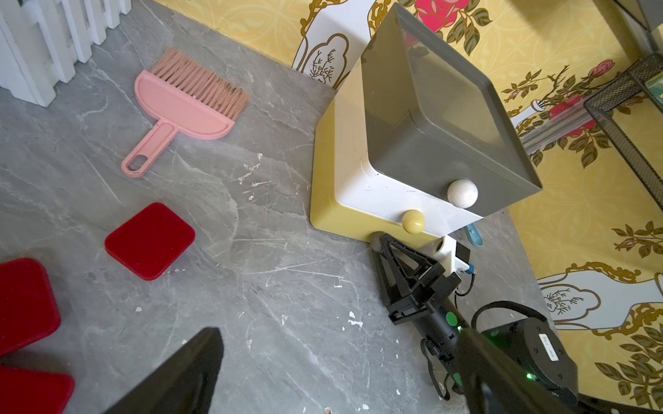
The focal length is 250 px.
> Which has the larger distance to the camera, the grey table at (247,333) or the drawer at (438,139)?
The grey table sits farther back.
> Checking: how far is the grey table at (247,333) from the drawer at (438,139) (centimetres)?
Best guess: 26.3 cm.
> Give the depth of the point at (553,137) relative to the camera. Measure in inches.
28.0 in, roughly.
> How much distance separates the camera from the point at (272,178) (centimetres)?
Somewhere near 36.4 cm.
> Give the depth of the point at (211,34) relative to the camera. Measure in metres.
Somewhere near 0.418 m.
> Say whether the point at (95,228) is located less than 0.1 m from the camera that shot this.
Nope.
